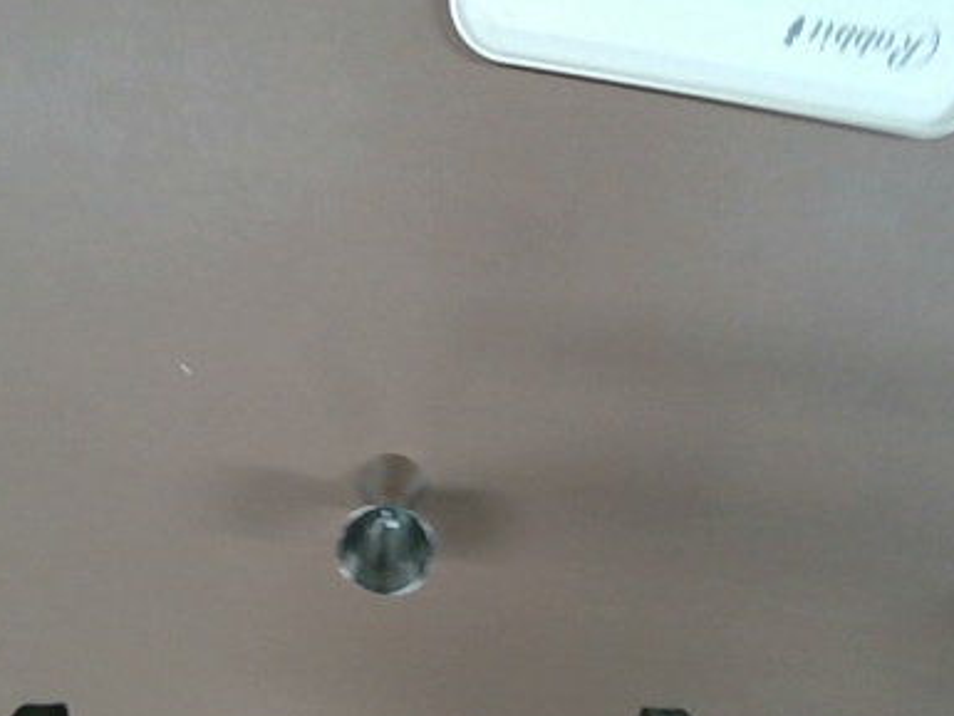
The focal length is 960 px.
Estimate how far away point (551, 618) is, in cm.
60.3
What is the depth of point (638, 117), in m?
0.54
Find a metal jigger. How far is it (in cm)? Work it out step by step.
Pixel: (387, 541)
Edge pixels: (353, 514), (434, 539)
Size in pixels = sqrt((434 - 353)^2 + (539 - 514)^2) = 85 px
Actual size ≈ 4.2 cm
Depth = focal length * actual size / size in pixels = 960 * 4.2 / 85 = 47.4 cm
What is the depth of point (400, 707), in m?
0.61
